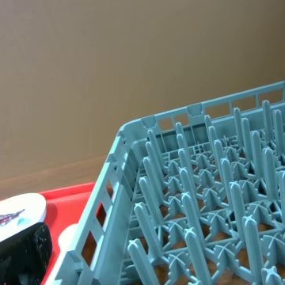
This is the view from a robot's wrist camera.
To reach the rack at pixel (x=270, y=197), the hand has to go right.
Ignoring sideways offset, the rack at pixel (x=270, y=197) is ahead of the fingertips along the approach axis by 21 cm.
